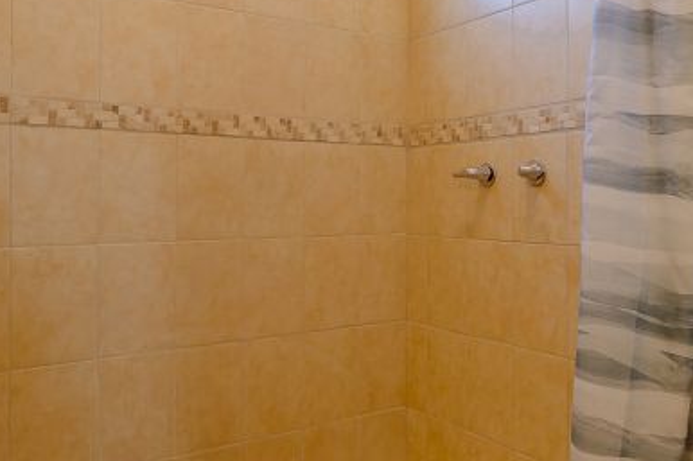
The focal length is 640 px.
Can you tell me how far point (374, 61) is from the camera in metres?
2.09

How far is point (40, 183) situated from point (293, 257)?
2.32 feet

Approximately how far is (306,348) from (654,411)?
1089 mm

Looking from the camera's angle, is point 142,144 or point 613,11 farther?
point 142,144

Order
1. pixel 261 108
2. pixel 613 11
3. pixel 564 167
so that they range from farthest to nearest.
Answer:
pixel 261 108
pixel 564 167
pixel 613 11

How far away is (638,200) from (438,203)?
893 millimetres

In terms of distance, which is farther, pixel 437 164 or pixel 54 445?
pixel 437 164

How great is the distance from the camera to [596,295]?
1250mm

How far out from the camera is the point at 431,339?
2.11 meters

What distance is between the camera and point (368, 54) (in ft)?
6.81

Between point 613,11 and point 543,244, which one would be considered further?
point 543,244

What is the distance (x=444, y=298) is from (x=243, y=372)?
650 millimetres

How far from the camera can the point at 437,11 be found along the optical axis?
79.5 inches

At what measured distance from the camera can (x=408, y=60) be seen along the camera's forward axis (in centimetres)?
216

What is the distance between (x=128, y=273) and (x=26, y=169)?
36cm

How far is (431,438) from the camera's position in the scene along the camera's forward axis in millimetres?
2137

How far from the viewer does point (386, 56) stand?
2.11m

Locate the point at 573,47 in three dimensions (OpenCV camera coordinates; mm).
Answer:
(576, -464, 1547)

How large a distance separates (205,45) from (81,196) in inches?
20.6

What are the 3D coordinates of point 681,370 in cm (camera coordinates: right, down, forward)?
(64, 27, 119)

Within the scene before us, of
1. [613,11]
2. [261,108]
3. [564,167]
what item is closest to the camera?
[613,11]

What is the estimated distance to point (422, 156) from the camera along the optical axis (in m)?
2.11

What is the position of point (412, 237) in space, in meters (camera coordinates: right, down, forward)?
(0.23, 0.02, 2.18)
